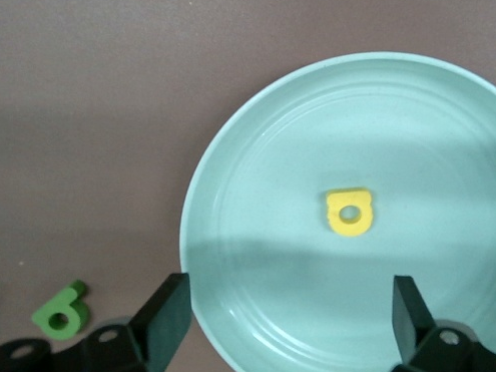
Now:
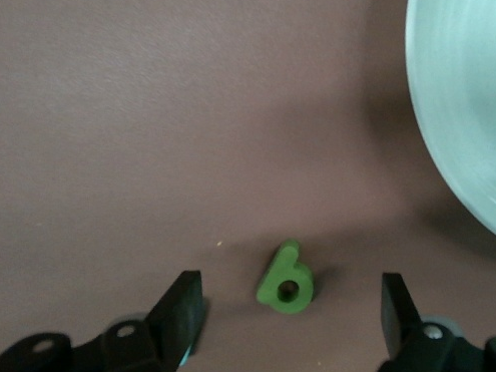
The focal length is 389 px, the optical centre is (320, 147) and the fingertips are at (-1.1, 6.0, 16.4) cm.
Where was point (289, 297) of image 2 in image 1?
[59, 325]
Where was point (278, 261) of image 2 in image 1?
[58, 296]
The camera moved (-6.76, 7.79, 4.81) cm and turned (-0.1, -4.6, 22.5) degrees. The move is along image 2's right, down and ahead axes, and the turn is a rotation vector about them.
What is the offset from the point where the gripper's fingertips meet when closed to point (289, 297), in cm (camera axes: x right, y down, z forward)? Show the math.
In image 1: (59, 325)
Lens distortion: small
Without the rotation = (59, 325) rotated by (0.1, 4.6, -22.5) degrees = (184, 394)
Parallax in x = 184 − 289 = -105 px
Pixels from centre = 184 − 320 = -136 px
Depth = (focal length × move right − pixels from centre × move ahead) / parallax = (389 × (-6.76) − (-136) × 4.81) / (-105) = (-2629.64 − (-654.16)) / (-105) = -1975.48 / (-105) = 18.8 cm
Right of the camera = (x − centre x) × depth / focal length = (289 − 320) × 18.8 / 389 = -1.5 cm
Down from the camera = (y − centre y) × depth / focal length = (297 − 147) × 18.8 / 389 = 7.2 cm
From the fingertips = (right, down, depth) − fingertips = (-1.5, 7.2, 18.8) − (-1.1, 6.0, 16.4) = (-0.4, 1.2, 2.4) cm
Would closing now pinch that exact spot? no
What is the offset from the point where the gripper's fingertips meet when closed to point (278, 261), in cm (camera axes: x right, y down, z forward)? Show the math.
In image 1: (58, 296)
Lens distortion: small
Without the rotation = (58, 296) rotated by (0.1, 4.6, -22.5) degrees = (173, 368)
Parallax in y = 368 − 261 = 107 px
Pixels from centre = 368 − 147 = 221 px
Depth = (focal length × move down − pixels from centre × move ahead) / parallax = (389 × 7.79 − 221 × 4.81) / 107 = (3030.31 − 1063.01) / 107 = 1967.3 / 107 = 18.4 cm
Right of the camera = (x − centre x) × depth / focal length = (278 − 320) × 18.4 / 389 = -2.0 cm
Down from the camera = (y − centre y) × depth / focal length = (261 − 147) × 18.4 / 389 = 5.4 cm
From the fingertips = (right, down, depth) − fingertips = (-2.0, 5.4, 18.4) − (-1.1, 6.0, 16.4) = (-0.9, -0.6, 2.0) cm
Would closing now pinch that exact spot? no
